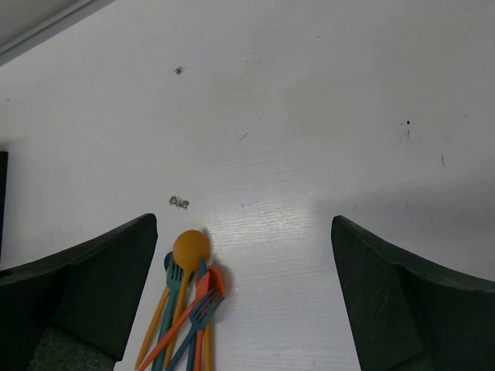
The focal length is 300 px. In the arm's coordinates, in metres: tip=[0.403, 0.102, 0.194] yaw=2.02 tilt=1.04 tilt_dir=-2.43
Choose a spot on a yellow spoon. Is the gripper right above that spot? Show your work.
Yellow spoon: at (191, 246)
Spot straight below the gripper: (319, 219)
Gap right in the picture: about -0.136 m
Gap up in the picture: about -0.031 m
Picture right, in the arm's axes = (cos(yaw), sin(yaw)) = (cos(2.02), sin(2.02)) = (-0.434, 0.901)
Picture up, in the arm's axes = (-sin(yaw), cos(yaw)) = (-0.901, -0.434)
Move = gap right * picture right + gap up * picture up = -0.136 * (-0.434, 0.901) + (-0.031) * (-0.901, -0.434) = (0.087, -0.109) m
New position = tip + move = (0.403, 0.102) + (0.087, -0.109) = (0.490, -0.007) m
Distance to move = sqrt(0.087^2 + (-0.109)^2) = 0.139 m
Lined up (within 0.02 m)? 0.139 >= 0.02, so no
